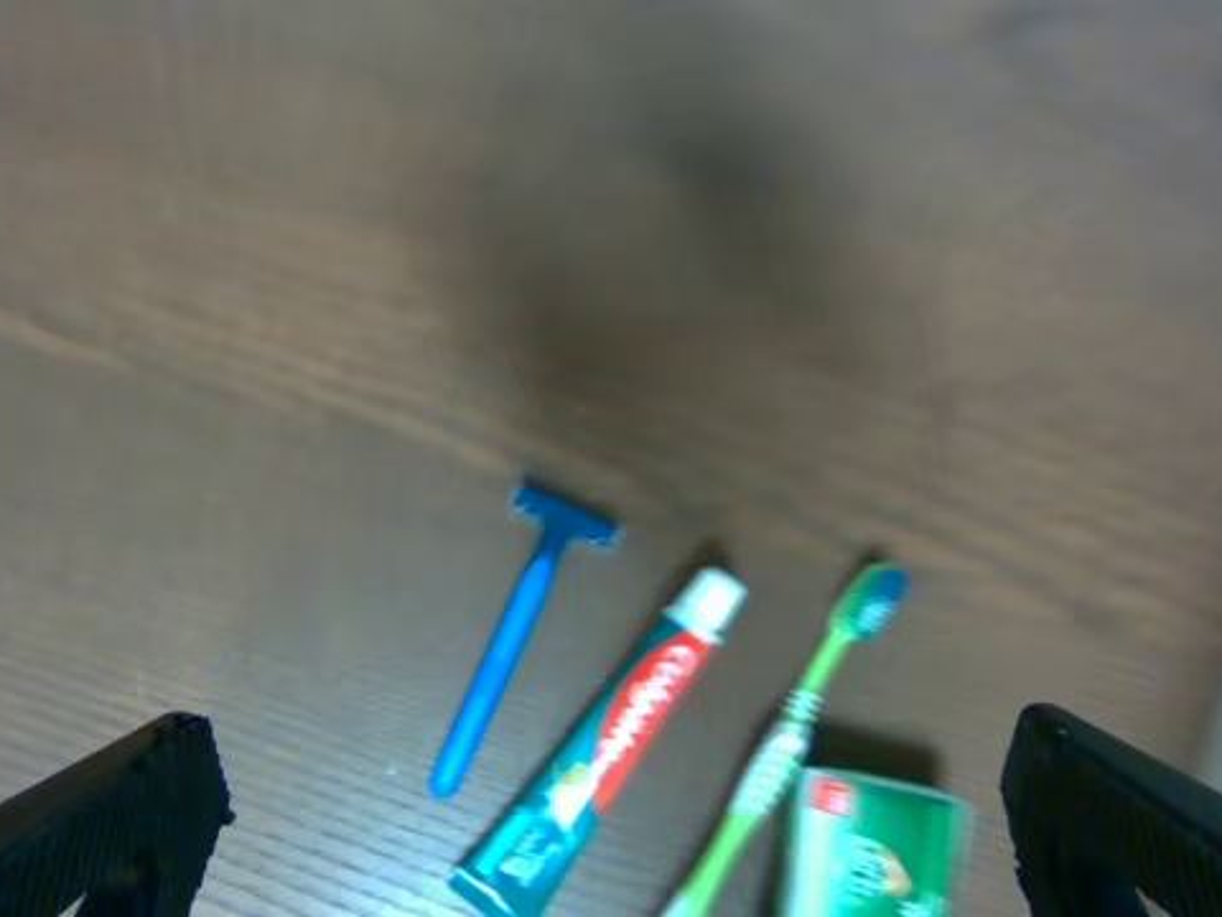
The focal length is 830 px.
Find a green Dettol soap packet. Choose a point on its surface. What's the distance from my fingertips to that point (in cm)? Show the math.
Where the fingertips would meet: pixel (581, 753), depth ≈ 9.5 cm
Green Dettol soap packet: pixel (877, 829), depth ≈ 27.8 cm
Forward = object depth − fingertip depth = 27.8 − 9.5 = 18.3 cm
Right of the fingertips ≈ 9.8 cm
Down from the fingertips ≈ 9.1 cm
Total distance = √(forward² + right² + down²) = √(18.3² + 9.8² + 9.1²) = 22.7 cm
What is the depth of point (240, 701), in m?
0.303
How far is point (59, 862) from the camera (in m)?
0.069
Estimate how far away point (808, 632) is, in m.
0.316
